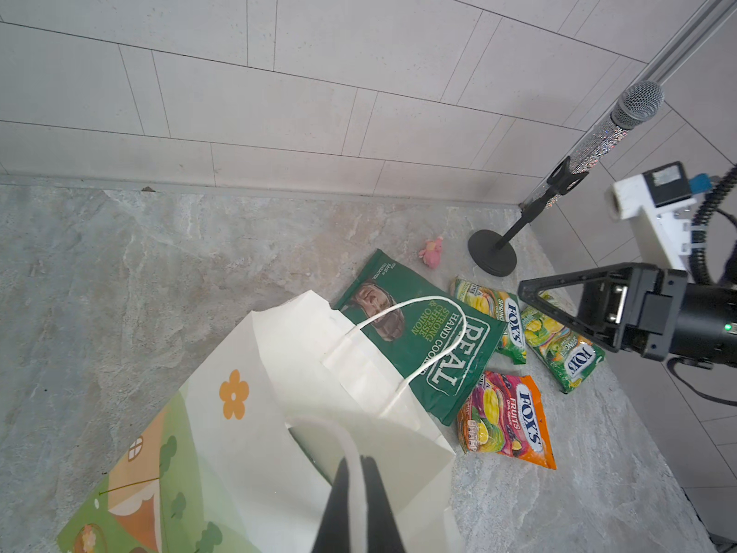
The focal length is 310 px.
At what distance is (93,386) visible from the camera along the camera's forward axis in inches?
13.86

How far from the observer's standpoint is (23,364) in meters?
0.340

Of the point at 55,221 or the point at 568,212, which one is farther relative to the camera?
the point at 568,212

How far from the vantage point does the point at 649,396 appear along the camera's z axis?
2.149 feet

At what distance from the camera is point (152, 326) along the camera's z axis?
16.14 inches

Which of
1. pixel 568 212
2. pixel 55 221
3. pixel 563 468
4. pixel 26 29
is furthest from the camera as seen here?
pixel 568 212

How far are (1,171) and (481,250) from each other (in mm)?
868

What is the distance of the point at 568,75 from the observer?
61.6cm

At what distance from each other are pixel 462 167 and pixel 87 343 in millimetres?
750

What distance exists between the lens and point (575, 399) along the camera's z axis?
0.583 meters

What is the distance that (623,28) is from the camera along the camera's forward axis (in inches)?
22.51

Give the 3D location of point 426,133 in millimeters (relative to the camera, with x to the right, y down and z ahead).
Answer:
(113, -265, 636)

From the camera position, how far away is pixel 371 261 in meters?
0.589

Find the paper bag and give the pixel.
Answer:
(235, 344)

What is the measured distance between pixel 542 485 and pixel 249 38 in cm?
75.2

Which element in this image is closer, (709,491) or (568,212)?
(709,491)

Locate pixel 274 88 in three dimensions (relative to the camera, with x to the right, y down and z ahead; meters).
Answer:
(-0.151, -0.276, 0.494)

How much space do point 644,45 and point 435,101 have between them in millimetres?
394
